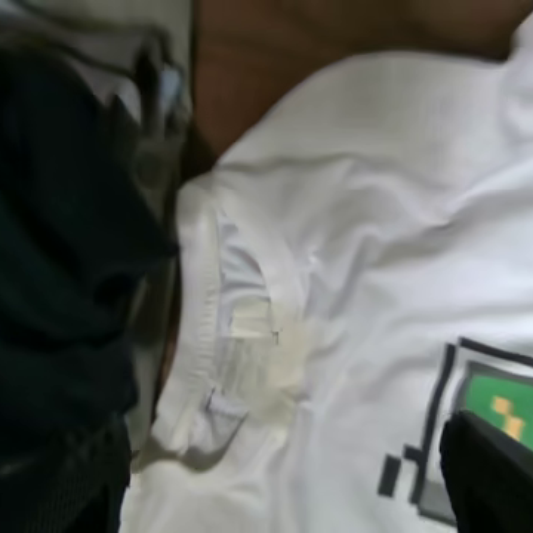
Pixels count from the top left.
How far is the collar at (231, 319) in front of your fingers, counting only the direction they point in millimeters?

174 mm

What lateral offset separates the collar at (231, 319) from the gripper's fingertips in millimeters?

left by 32 mm

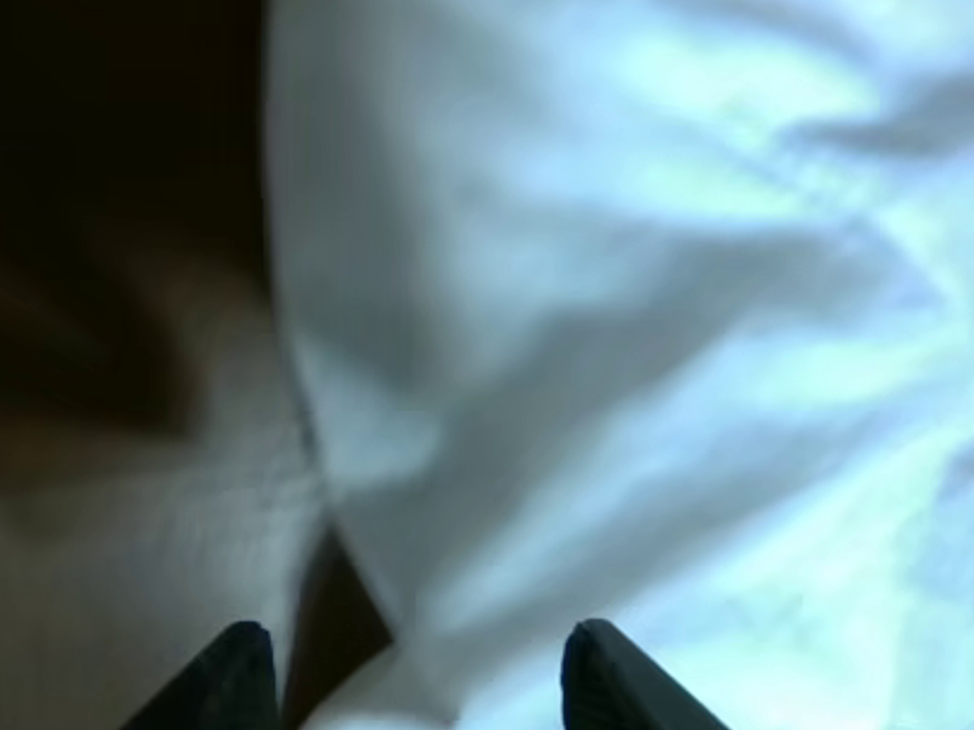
How far is the white hem at (960, 702) in front of your fingers, counting only the direction they point in millimeters?

72 mm

What lateral offset separates the white hem at (960, 702) from the gripper's fingertips in millimeters?

right by 138 mm

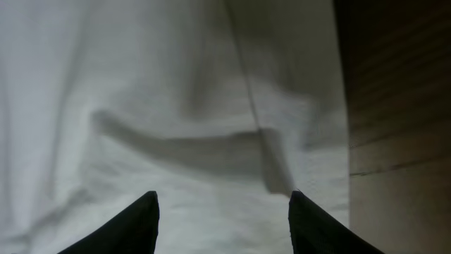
How far is the white cloth at (222, 205) in front of your fingers, counting only the direction they point in millimeters?

42 mm

